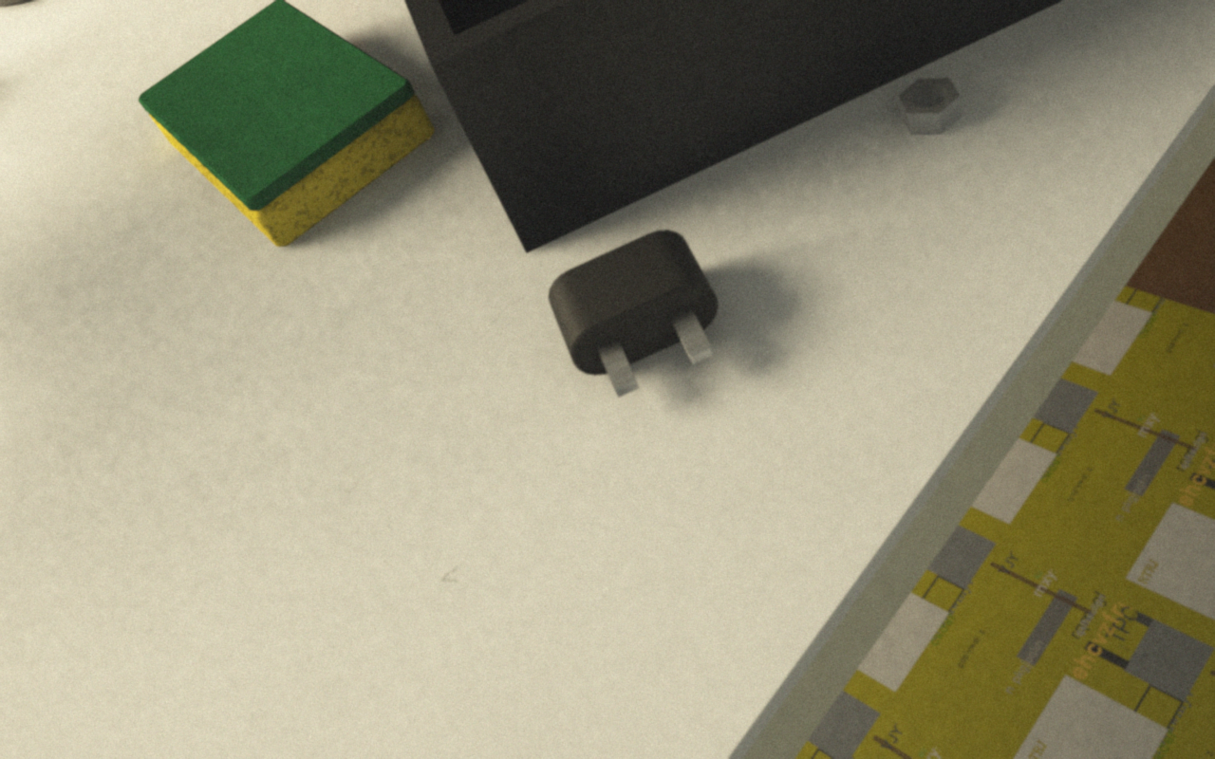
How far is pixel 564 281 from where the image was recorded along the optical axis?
1.092 feet

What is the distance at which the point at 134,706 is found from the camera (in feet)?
1.02

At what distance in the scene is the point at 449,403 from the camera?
0.34 metres

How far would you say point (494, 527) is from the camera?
0.31 metres

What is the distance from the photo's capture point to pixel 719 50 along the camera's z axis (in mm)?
346

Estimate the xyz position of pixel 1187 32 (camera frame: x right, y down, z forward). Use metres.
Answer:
(0.173, -0.103, 0.348)

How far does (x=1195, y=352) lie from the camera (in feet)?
4.46

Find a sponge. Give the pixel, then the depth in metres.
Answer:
[288, 119], 0.423 metres

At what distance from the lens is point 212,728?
29.9 centimetres

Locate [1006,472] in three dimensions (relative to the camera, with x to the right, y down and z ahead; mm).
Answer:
(457, 106, 1339)

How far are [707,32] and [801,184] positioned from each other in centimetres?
5.4

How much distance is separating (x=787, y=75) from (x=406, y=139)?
0.471 ft

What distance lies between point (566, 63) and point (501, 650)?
16.4 cm

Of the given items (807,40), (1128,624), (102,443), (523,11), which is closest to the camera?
(523,11)

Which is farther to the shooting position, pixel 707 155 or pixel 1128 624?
pixel 1128 624

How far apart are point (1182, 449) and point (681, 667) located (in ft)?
3.92

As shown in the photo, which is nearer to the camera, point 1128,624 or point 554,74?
point 554,74

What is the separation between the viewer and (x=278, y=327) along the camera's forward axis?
0.39 meters
